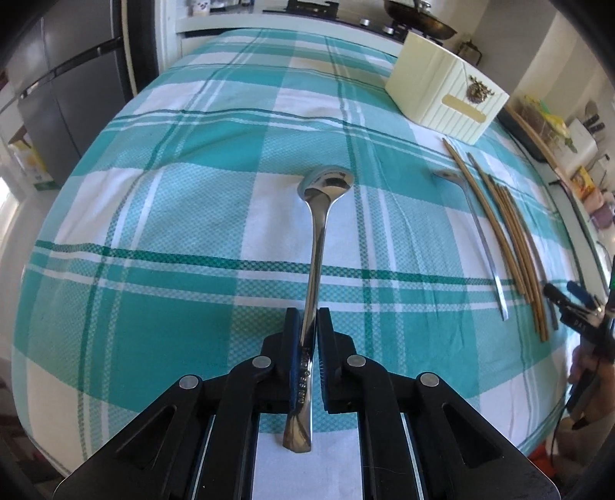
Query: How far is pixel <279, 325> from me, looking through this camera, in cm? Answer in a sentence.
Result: Pixel <279, 325> has a depth from the camera of 12.5 centimeters.
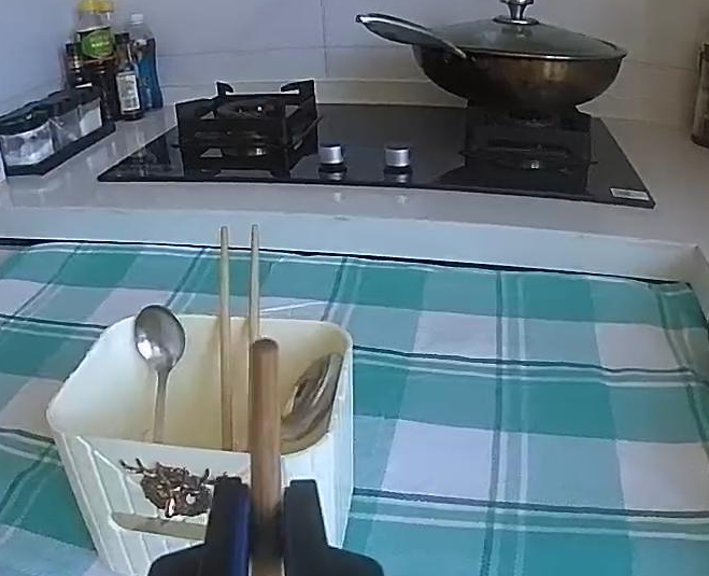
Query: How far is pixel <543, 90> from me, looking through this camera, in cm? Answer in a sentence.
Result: Pixel <543, 90> has a depth from the camera of 81.0 centimeters.
